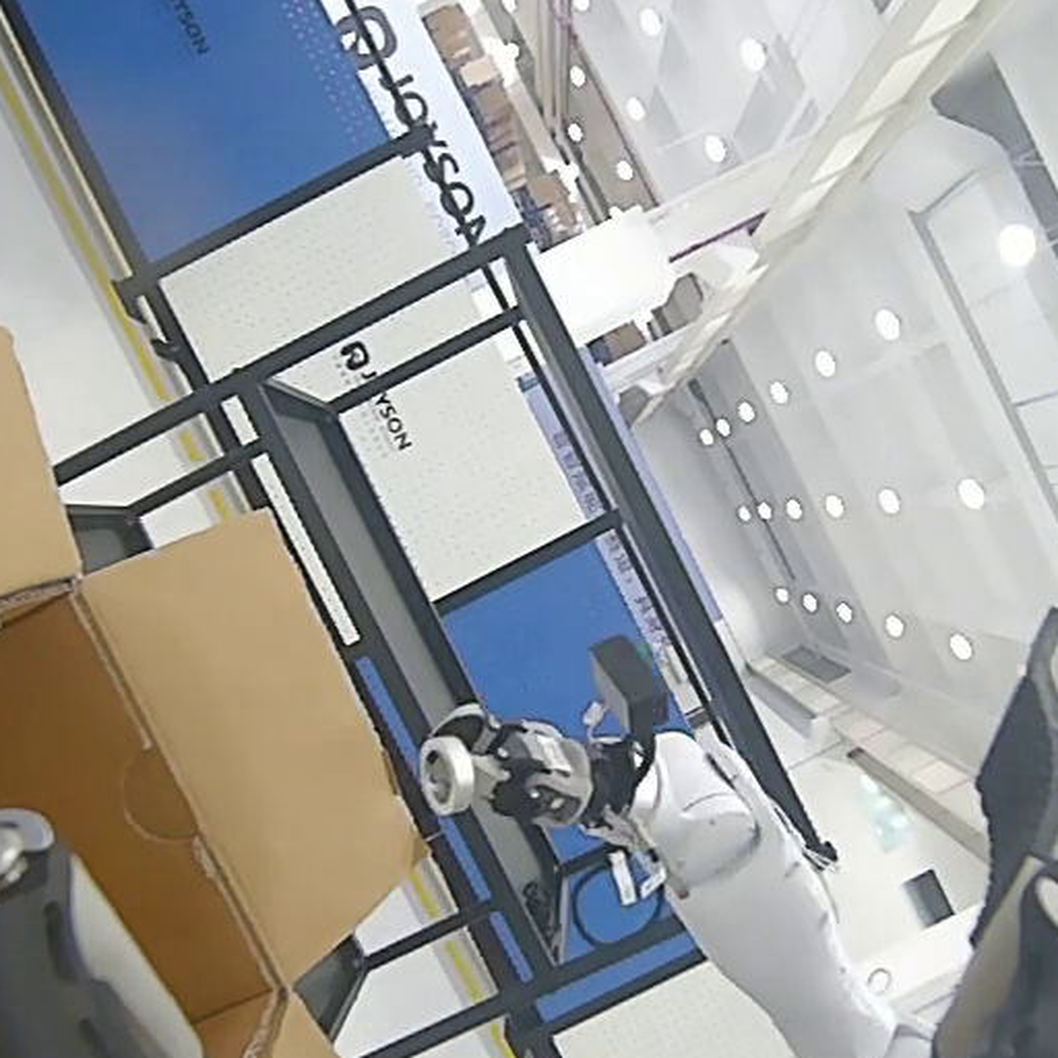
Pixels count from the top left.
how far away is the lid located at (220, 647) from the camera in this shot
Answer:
514 mm
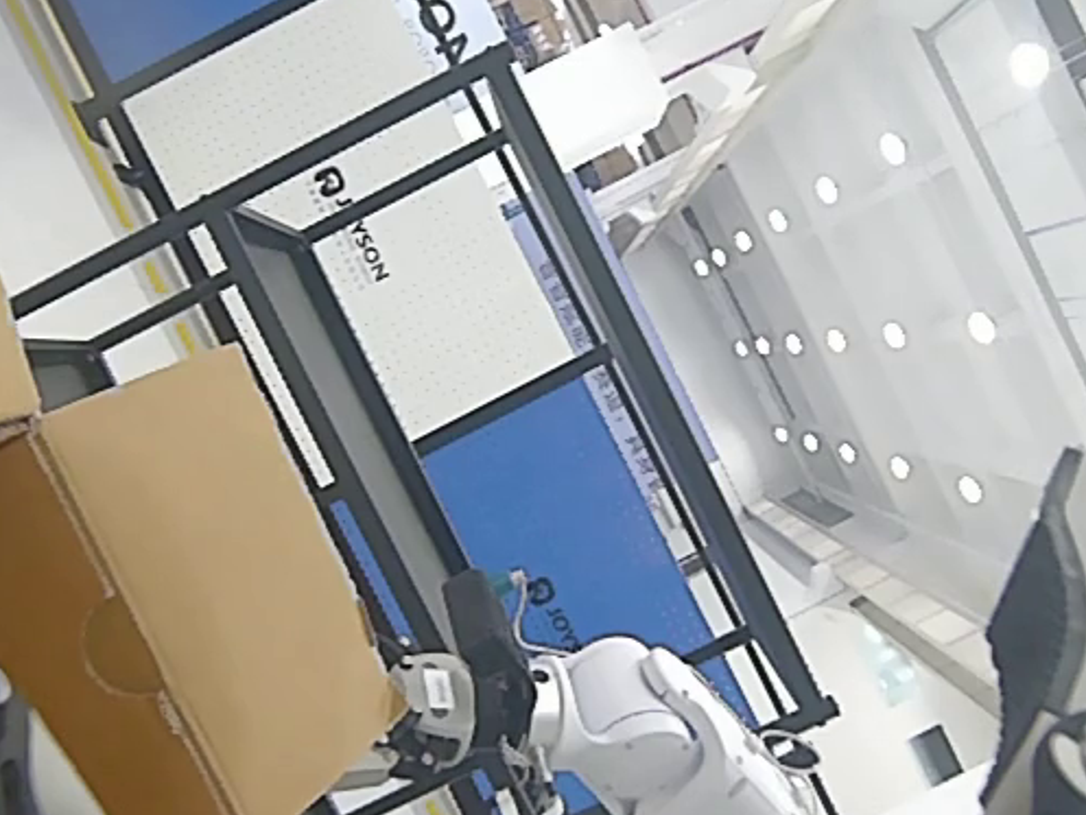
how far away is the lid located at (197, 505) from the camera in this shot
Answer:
516 mm
